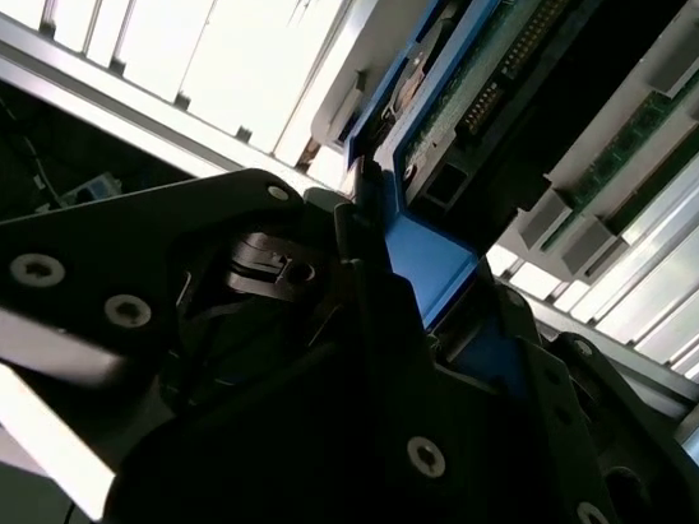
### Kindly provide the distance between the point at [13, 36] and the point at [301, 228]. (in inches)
about 10.6in

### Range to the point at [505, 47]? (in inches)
about 4.7in

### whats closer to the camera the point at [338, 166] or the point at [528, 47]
the point at [528, 47]

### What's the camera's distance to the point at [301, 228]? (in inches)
about 4.5in

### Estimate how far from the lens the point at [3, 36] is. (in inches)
about 11.1in

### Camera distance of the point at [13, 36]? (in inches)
about 11.1in

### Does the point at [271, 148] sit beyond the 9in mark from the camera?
yep

